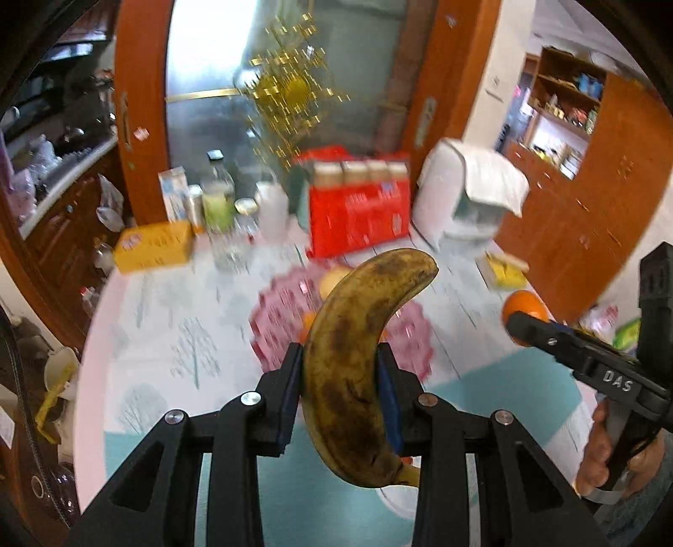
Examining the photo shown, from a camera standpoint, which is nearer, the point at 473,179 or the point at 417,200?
the point at 473,179

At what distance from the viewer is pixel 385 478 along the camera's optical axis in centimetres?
9.2

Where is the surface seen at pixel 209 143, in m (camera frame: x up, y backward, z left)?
(0.338, -0.497, 0.298)

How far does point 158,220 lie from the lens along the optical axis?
0.56 meters

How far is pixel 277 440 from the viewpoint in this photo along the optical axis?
64 mm

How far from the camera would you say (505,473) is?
4.2 cm

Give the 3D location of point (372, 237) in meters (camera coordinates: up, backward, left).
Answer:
(0.110, -0.585, -0.087)

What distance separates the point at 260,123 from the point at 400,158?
35.2 cm

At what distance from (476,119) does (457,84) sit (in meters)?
0.14

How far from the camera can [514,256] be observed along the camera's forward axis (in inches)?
72.06

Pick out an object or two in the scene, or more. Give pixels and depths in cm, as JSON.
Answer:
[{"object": "brown-spotted banana", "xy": [358, 358], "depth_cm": 10.3}, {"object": "round table", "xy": [139, 337], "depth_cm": 35.6}]

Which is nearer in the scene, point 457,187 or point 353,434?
point 353,434

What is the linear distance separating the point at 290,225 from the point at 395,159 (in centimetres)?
31.4

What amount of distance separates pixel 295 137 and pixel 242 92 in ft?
0.58

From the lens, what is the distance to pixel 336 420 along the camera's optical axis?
0.09 meters

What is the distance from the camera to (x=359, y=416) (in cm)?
9.3

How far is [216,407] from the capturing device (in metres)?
0.32

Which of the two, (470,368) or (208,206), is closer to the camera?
(470,368)
